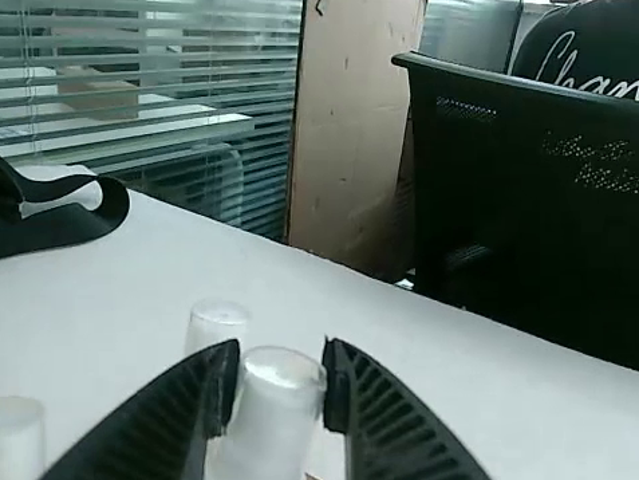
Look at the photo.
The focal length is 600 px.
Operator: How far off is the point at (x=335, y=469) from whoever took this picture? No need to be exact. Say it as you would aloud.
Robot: thirty-two centimetres
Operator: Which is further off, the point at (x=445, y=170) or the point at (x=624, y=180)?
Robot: the point at (x=445, y=170)
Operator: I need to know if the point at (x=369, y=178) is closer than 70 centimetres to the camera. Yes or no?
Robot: no
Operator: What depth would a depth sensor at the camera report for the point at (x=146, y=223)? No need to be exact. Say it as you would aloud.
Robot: sixty-two centimetres
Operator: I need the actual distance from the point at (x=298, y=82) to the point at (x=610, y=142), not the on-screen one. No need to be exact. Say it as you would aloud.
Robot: seventy-three centimetres
